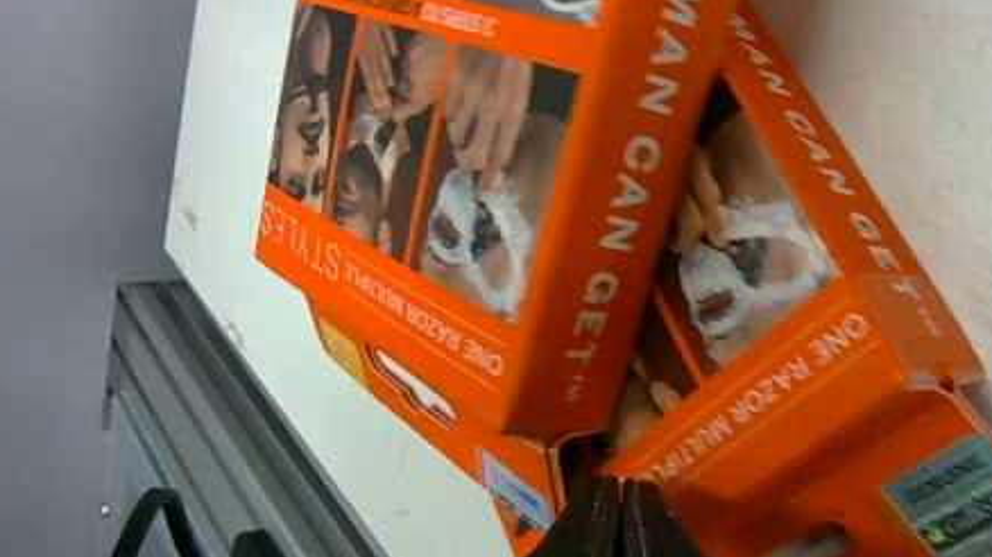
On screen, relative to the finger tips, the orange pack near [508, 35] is higher.
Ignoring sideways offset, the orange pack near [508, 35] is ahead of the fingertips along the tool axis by 50 mm.
